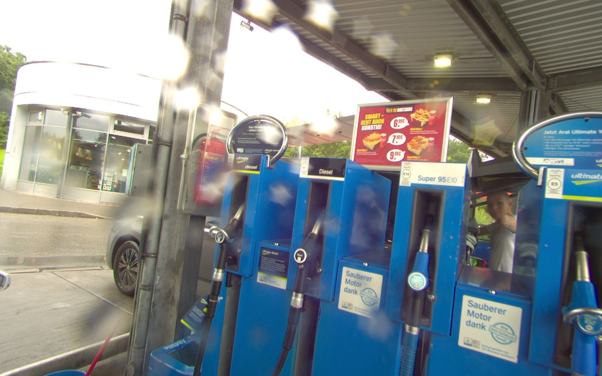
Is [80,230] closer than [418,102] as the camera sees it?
No

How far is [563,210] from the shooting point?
113cm

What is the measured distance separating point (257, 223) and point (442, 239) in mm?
1589

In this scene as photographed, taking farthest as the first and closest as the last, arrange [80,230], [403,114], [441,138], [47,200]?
[47,200] → [80,230] → [403,114] → [441,138]

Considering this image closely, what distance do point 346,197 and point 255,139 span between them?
56 centimetres

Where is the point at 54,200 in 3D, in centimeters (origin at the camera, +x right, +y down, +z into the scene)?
(-929, 15, 1156)

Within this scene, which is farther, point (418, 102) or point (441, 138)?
point (418, 102)

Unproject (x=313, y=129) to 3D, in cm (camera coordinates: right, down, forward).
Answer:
(47, -288, 1382)

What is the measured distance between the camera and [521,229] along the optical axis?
1201 mm

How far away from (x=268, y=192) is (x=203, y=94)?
3.29 ft

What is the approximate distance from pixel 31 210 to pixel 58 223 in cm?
164

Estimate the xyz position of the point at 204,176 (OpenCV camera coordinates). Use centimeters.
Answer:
(-55, -10, 173)

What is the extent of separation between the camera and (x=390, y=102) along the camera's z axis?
1395 mm

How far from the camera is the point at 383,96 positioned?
1.22 m

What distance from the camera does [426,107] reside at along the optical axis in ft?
4.13

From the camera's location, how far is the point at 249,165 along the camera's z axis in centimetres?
139

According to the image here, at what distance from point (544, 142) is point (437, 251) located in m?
6.96

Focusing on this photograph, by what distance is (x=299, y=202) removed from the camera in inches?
63.1

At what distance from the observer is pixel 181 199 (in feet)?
6.35

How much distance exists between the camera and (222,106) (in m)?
1.94

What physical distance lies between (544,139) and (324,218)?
7.72 metres

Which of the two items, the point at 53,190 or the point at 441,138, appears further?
the point at 53,190

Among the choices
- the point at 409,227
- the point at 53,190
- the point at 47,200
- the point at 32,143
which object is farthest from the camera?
the point at 32,143
